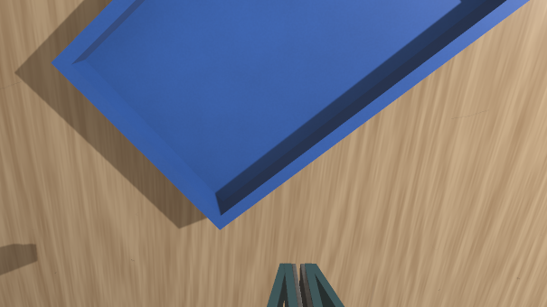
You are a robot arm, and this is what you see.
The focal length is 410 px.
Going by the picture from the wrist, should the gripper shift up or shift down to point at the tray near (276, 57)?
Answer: Up.
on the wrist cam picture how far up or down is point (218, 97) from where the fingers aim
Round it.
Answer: 4 centimeters up.
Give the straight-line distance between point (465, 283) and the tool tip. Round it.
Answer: 15 centimeters.
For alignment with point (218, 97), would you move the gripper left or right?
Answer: Left.
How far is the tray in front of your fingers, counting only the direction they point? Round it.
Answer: 8 centimeters.
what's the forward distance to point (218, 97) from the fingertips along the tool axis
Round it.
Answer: 8 centimeters.
